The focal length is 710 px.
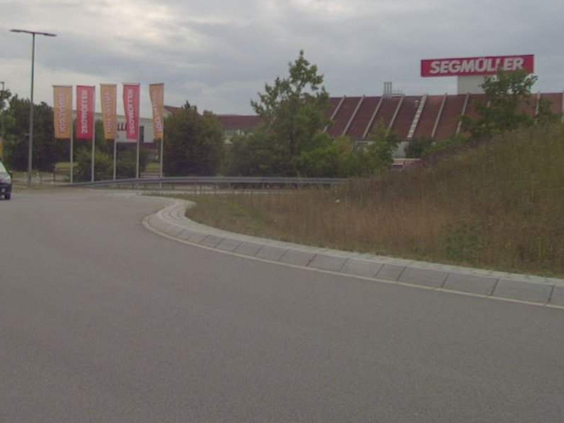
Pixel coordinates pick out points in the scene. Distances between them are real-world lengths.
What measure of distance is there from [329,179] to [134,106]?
1513cm

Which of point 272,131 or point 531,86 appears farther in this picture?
point 531,86

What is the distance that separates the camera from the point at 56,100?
175ft

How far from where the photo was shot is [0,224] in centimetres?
1524

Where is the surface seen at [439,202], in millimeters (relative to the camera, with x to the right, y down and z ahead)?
(3446, -232, 16937)

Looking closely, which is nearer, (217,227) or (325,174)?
(217,227)

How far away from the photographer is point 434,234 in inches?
521

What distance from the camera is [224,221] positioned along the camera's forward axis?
52.3ft

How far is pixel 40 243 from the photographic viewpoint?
1155 centimetres

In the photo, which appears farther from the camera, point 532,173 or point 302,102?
point 302,102

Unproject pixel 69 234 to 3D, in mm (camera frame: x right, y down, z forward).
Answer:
(-4018, 448, 13113)

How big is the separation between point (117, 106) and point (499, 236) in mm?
43420

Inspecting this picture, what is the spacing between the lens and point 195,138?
255 feet

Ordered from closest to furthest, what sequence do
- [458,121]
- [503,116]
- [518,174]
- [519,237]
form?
[519,237] < [518,174] < [503,116] < [458,121]

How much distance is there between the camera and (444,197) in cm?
1801

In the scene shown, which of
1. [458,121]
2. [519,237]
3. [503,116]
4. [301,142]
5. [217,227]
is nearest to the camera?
[519,237]

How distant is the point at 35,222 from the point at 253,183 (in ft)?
113

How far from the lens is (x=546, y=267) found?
1128 centimetres

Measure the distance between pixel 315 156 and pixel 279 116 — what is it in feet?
12.8

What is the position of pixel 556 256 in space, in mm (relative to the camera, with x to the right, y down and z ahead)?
(4019, 609, 11711)

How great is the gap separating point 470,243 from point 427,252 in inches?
28.8

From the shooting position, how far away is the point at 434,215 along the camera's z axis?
1562cm

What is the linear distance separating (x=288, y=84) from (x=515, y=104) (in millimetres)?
17692
